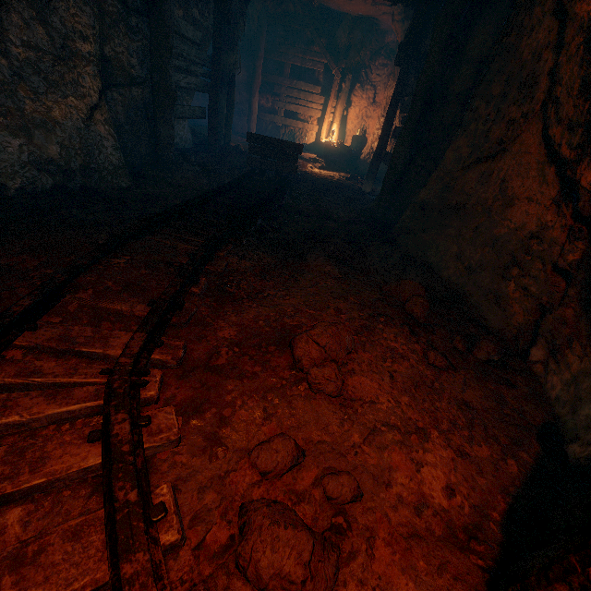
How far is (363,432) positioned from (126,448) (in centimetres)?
117

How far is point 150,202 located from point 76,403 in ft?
10.6

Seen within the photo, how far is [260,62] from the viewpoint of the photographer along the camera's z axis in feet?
36.7

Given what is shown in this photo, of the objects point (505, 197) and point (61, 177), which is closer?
point (505, 197)

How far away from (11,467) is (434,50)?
603cm

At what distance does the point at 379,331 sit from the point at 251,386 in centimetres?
110

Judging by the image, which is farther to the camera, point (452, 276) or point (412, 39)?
point (412, 39)

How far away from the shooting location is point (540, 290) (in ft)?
8.18

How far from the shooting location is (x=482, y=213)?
3.18 m

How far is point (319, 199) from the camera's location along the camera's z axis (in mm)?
5992

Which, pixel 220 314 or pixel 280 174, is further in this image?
pixel 280 174

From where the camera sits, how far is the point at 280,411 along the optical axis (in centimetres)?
168

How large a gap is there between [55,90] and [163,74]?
1836mm

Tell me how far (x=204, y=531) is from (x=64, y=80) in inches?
189

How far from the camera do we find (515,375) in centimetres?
248

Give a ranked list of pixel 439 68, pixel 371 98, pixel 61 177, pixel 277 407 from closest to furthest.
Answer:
1. pixel 277 407
2. pixel 61 177
3. pixel 439 68
4. pixel 371 98

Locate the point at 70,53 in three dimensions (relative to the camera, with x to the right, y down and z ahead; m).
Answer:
(-2.66, -2.87, 3.49)

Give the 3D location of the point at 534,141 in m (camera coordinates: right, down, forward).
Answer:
(2.21, -1.43, 2.74)

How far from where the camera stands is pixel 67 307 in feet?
6.40

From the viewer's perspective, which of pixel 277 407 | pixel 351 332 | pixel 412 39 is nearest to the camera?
pixel 277 407

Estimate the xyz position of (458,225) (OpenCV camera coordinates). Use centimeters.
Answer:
(189, -81, 342)

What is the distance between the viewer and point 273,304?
2525 millimetres

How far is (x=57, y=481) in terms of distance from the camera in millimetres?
1184
